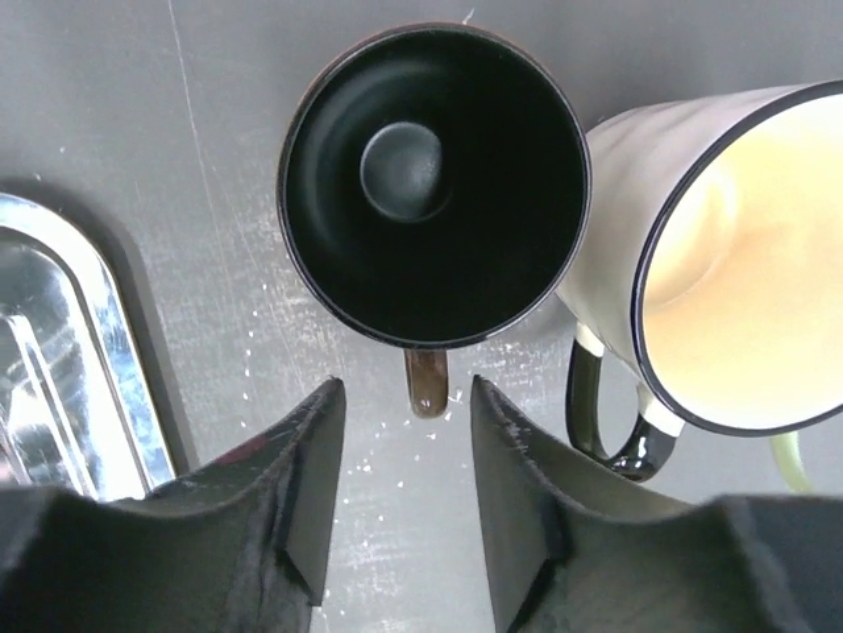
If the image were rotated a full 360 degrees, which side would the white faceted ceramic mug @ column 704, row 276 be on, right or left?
right
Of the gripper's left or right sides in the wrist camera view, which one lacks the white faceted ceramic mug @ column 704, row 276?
left
